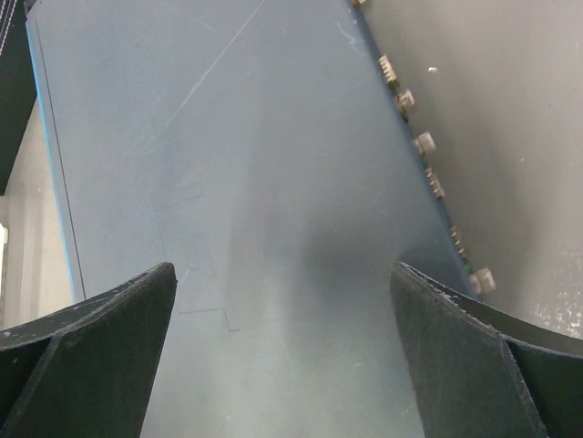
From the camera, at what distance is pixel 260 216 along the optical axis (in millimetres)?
192

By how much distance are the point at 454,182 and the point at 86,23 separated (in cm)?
31.0

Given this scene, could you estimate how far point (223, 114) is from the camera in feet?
0.683

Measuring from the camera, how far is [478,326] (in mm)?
83

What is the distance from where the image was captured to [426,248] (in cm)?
14.8

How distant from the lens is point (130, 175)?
0.832ft

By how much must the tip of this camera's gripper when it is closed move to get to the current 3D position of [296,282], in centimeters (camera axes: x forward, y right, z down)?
(3.1, 0.6, 1.0)

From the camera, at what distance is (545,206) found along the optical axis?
0.528 feet

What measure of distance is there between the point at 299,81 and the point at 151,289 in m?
0.123

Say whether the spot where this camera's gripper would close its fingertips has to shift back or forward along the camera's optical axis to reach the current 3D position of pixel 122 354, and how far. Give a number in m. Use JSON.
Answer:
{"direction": "back", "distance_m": 0.048}

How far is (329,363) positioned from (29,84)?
0.468 metres

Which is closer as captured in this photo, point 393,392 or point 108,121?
point 393,392

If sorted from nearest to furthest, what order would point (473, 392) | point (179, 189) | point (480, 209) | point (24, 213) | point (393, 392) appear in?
1. point (473, 392)
2. point (393, 392)
3. point (480, 209)
4. point (179, 189)
5. point (24, 213)

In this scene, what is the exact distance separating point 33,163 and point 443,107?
463mm

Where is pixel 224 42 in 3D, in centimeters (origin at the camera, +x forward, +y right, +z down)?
(20.9, -3.9, -10.6)

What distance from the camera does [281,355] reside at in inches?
7.21

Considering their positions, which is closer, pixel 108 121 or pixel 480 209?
pixel 480 209

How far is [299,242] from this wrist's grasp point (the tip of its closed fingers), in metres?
0.033

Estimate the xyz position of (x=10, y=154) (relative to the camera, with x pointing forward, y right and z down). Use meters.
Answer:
(0.447, -0.356, -0.085)

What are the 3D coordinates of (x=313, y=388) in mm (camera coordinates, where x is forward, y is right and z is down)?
(173, 11, 81)

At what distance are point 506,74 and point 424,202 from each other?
0.082 m

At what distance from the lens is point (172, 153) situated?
231mm

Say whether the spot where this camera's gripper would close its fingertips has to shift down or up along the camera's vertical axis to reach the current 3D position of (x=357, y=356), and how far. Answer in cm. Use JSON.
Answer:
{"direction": "down", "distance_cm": 4.1}

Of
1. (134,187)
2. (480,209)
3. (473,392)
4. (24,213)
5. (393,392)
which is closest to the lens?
(473,392)

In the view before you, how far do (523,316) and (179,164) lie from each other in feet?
0.676

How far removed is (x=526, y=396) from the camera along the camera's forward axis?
0.065m

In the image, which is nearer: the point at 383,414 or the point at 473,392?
the point at 473,392
